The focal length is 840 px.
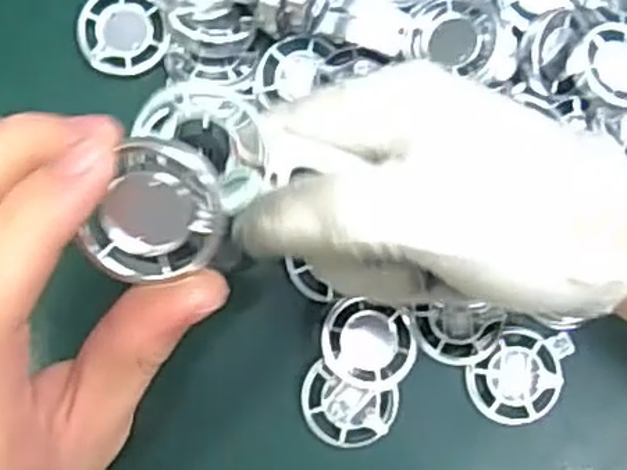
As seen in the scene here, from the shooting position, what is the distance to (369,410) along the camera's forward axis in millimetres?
358

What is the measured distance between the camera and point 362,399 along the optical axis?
35.7cm

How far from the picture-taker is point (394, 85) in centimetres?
25.1

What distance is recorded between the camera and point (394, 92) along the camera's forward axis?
0.25m

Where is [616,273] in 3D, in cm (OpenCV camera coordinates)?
(8.4, 1.0, 23.6)

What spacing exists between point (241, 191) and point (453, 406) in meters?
0.16

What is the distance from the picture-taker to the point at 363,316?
0.35 metres

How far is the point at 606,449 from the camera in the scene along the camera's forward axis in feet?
1.21

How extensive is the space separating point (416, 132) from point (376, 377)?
0.450 ft

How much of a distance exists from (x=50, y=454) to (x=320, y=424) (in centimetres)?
15.8

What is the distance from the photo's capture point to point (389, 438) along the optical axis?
1.180 feet

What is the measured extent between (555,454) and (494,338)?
0.188 feet

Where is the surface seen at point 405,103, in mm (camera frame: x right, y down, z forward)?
(28, -40, 250)

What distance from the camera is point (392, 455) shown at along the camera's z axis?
1.182 feet

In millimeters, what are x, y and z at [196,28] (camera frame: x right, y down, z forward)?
(-49, -87, 346)

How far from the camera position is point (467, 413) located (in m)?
0.36
